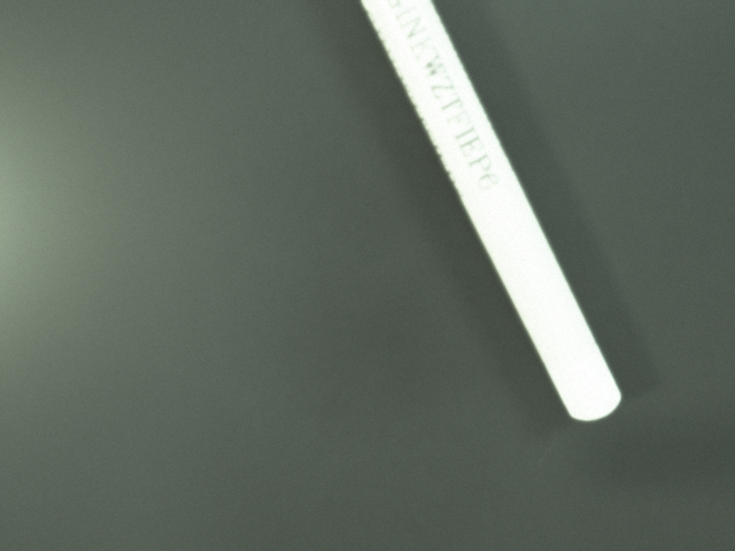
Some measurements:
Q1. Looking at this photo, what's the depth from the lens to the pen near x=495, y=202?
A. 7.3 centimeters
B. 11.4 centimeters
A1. B

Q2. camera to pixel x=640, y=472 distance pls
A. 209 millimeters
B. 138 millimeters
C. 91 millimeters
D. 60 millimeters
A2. B

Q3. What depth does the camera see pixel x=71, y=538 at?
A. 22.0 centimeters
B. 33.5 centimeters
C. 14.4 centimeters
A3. C

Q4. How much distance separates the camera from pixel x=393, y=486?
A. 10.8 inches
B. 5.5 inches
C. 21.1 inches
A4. B

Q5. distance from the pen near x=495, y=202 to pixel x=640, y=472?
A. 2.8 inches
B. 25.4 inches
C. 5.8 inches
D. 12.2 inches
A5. A

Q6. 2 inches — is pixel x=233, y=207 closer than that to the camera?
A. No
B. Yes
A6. A

